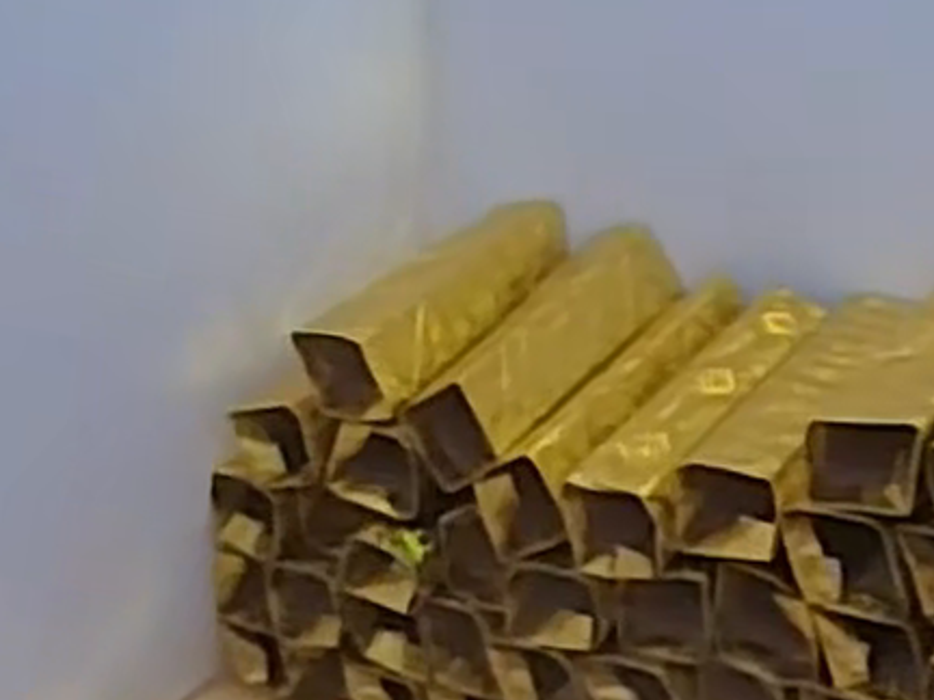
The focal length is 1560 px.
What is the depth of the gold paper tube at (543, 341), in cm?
52.2
